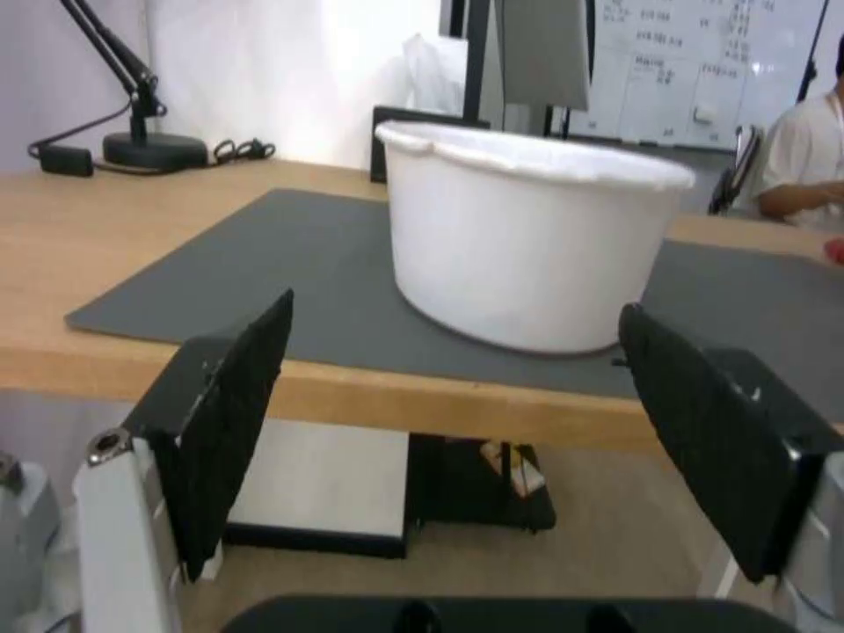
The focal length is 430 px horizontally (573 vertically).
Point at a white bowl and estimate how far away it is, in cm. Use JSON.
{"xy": [526, 238], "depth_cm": 26.2}
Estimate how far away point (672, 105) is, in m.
2.69
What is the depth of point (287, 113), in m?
0.83
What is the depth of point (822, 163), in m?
1.74
